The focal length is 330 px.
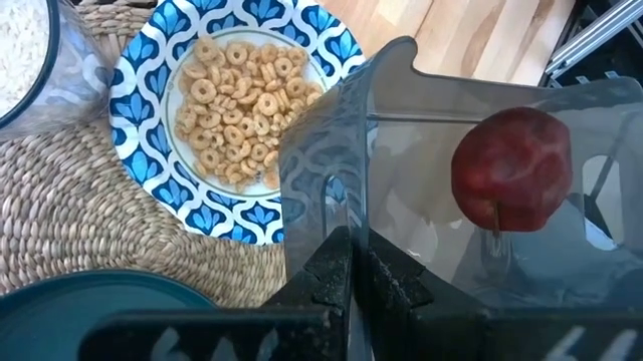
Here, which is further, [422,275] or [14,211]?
[14,211]

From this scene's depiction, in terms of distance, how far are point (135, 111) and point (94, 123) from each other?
0.171 feet

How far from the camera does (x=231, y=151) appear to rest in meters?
0.26

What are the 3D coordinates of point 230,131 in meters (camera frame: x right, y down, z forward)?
(-0.070, -0.039, 0.242)

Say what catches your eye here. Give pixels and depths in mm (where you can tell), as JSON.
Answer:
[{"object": "clear box", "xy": [441, 191]}, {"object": "apple", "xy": [510, 167], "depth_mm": 171}]

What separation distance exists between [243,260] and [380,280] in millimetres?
222

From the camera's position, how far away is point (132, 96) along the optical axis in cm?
19.3

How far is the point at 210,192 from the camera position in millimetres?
246

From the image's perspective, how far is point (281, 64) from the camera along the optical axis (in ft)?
0.84

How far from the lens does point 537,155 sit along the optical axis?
169 millimetres

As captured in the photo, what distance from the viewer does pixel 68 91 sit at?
0.15 metres

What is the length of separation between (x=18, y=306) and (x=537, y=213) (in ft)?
1.02

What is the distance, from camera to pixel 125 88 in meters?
0.19

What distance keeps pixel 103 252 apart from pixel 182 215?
78 millimetres

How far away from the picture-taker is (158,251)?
250 millimetres

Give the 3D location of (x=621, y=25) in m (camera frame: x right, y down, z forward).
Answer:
(0.330, -0.176, 0.359)

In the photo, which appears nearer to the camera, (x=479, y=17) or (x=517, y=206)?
(x=517, y=206)

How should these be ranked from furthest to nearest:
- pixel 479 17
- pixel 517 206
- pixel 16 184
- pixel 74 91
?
pixel 479 17 → pixel 16 184 → pixel 517 206 → pixel 74 91
